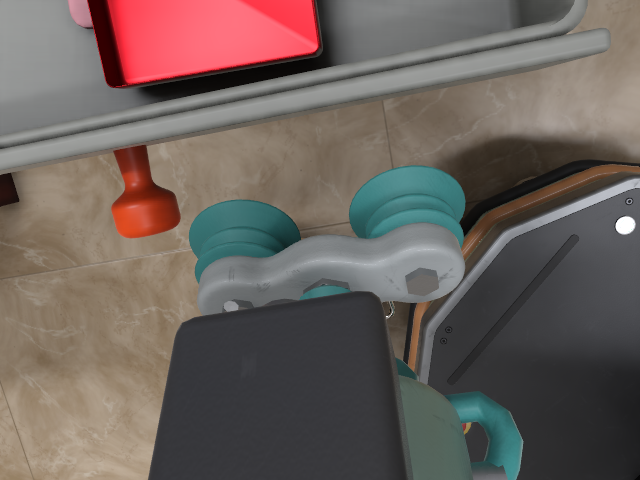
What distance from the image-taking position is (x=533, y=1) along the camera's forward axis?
162mm

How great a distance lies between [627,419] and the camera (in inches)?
25.13

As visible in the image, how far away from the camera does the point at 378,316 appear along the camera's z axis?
74 mm

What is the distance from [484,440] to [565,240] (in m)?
0.268

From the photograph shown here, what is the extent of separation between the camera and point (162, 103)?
149 millimetres

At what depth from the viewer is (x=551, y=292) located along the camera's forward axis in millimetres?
612

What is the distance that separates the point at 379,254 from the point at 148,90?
12.0 cm

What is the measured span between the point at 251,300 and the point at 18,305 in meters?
1.003

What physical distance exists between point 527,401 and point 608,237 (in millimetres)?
218

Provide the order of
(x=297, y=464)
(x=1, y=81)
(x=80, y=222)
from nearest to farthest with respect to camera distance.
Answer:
(x=297, y=464), (x=1, y=81), (x=80, y=222)

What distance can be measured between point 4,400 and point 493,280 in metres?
0.949

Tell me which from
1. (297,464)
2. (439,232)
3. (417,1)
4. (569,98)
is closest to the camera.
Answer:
(297,464)

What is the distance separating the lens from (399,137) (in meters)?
0.838

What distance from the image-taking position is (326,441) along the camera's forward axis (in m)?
0.062

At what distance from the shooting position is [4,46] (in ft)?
0.659

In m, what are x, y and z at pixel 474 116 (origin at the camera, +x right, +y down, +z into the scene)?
(0.238, -0.190, 0.819)

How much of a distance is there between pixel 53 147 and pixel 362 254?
0.094m

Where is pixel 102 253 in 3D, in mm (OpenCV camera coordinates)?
(-383, 24, 937)

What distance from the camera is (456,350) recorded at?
2.103 ft

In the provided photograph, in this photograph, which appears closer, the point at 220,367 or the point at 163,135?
the point at 220,367

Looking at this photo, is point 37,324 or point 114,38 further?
point 37,324

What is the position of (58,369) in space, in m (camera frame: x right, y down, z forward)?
(-0.492, 0.244, 1.002)

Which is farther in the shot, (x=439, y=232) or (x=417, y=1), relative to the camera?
(x=417, y=1)
